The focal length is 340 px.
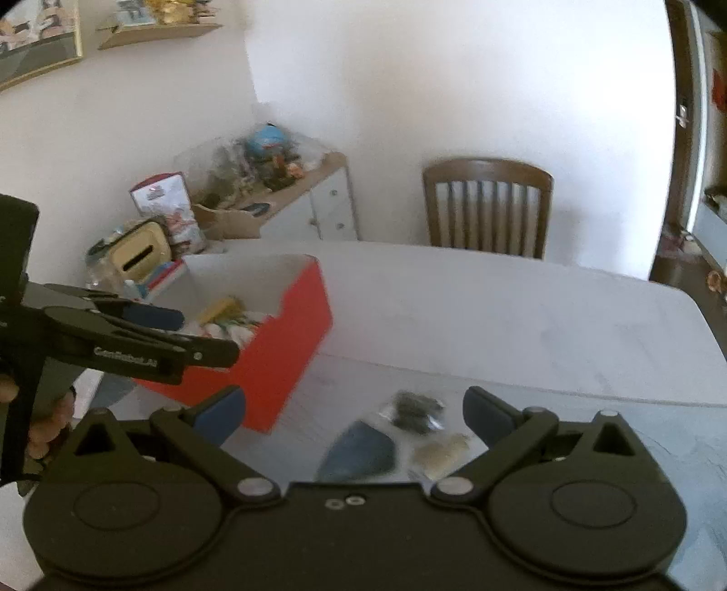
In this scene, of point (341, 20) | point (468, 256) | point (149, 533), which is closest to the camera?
point (149, 533)

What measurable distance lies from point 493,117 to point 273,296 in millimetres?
959

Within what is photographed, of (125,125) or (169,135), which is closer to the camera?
(125,125)

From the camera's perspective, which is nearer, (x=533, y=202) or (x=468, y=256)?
(x=468, y=256)

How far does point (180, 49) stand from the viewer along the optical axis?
754 millimetres

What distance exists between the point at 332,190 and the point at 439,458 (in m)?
1.045

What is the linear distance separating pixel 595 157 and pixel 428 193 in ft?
2.068

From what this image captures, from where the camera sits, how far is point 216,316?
1.660 feet

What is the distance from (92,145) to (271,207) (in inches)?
22.12

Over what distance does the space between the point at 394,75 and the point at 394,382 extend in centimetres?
106.5

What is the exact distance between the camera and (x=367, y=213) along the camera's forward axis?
134.6 cm

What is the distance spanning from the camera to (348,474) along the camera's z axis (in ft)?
0.998

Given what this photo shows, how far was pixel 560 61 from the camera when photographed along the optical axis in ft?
2.331

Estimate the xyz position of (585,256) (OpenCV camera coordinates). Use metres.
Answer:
(0.887, -0.212, 1.092)

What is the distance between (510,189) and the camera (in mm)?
1018

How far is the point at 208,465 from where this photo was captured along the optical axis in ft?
0.198

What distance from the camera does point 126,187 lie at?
746 mm

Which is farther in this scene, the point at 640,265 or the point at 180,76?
the point at 640,265

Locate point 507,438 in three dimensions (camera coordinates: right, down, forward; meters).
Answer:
(0.036, 0.031, 0.072)

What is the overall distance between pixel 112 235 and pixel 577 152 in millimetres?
1385

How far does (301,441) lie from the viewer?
34.3cm

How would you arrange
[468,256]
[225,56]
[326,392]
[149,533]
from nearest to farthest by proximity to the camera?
[149,533] → [326,392] → [468,256] → [225,56]

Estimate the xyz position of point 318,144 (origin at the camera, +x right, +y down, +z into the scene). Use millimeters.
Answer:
(-149, -640, 1190)
